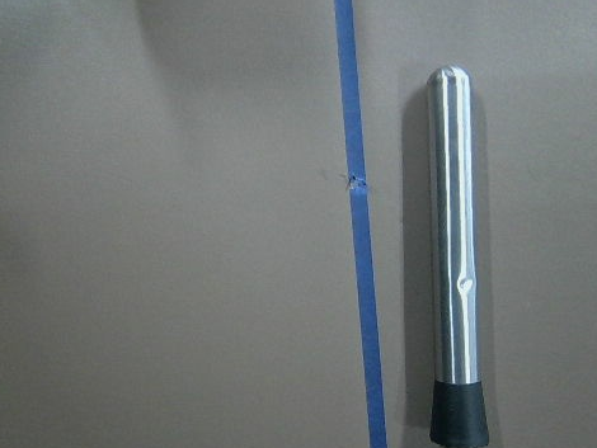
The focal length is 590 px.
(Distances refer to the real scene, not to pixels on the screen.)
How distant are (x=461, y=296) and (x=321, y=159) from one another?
0.356ft

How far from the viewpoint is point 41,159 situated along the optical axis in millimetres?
333

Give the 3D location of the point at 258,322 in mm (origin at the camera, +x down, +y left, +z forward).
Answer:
(57, 23, 339)

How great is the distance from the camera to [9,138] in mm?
332

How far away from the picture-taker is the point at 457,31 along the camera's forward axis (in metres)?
0.34

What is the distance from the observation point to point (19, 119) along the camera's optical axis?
33.2 centimetres

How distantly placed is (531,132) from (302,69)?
135 mm

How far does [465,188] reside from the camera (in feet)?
1.08

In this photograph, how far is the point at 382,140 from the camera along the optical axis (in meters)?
0.34

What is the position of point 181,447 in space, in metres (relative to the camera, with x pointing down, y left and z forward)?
(0.131, 0.069, 0.337)

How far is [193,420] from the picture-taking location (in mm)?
337

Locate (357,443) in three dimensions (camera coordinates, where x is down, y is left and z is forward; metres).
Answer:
(0.129, -0.035, 0.342)

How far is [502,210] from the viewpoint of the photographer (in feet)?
1.14

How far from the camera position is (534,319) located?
1.140ft

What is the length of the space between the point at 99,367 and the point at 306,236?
0.14 meters

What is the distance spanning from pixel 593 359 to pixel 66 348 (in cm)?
30.6

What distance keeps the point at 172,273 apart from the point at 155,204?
0.133 feet

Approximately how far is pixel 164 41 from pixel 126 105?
0.139 ft
